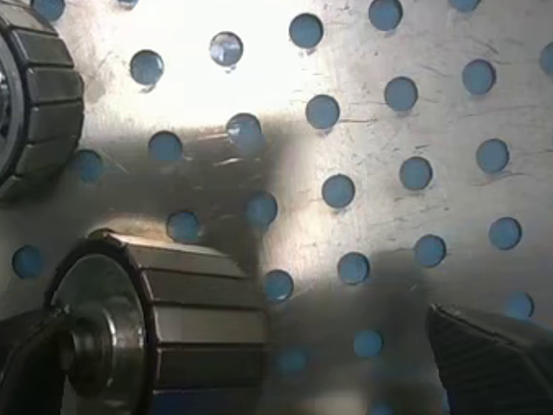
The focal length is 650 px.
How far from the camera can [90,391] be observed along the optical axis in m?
0.094

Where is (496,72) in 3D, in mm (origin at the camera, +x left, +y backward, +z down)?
(-40, -128, -24)

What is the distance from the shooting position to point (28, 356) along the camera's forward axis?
7.9cm

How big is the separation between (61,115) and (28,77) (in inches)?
0.47

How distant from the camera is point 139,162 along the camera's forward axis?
0.121 meters

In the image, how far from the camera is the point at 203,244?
0.123m

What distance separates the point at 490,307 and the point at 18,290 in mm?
92

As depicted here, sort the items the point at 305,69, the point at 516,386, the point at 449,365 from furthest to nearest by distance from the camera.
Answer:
the point at 305,69 → the point at 449,365 → the point at 516,386

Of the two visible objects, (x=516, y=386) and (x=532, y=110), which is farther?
(x=532, y=110)

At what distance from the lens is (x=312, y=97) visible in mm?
125

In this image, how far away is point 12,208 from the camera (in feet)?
0.389

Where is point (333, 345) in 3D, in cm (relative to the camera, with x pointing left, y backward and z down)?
(-1.1, -12.7, 2.7)

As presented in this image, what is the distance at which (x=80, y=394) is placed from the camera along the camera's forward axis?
0.095 metres

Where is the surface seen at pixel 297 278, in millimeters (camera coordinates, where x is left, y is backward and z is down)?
(-4, -126, 14)

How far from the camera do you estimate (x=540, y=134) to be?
0.129 m

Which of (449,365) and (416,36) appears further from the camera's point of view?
(416,36)

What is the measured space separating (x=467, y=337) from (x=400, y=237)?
0.033m

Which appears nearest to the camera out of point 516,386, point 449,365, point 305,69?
point 516,386

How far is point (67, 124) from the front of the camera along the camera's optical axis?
11.0cm

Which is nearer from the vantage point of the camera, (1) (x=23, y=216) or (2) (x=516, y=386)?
(2) (x=516, y=386)

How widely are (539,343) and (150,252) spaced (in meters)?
0.055

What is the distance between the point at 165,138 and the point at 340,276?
1.68 inches

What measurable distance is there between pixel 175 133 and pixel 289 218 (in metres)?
0.027
